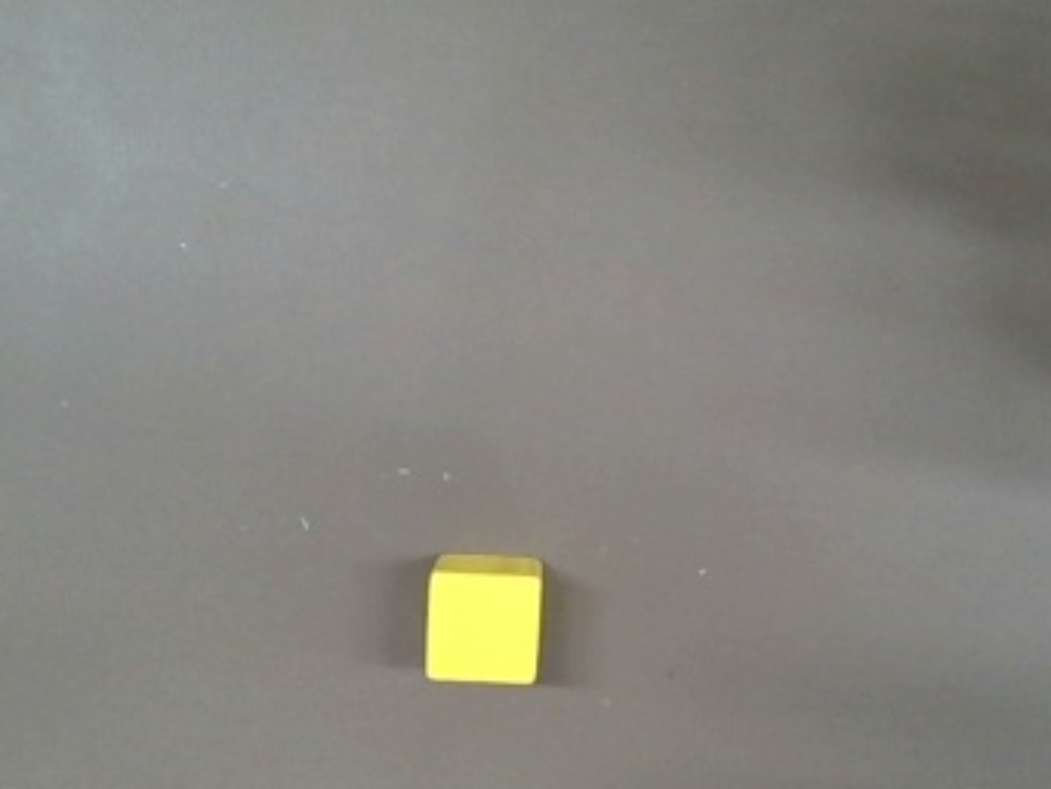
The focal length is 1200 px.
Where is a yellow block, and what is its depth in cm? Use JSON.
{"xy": [482, 624], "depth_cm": 52.4}
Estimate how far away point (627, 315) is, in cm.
55.9
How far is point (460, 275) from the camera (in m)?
0.559
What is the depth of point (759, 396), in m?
0.561
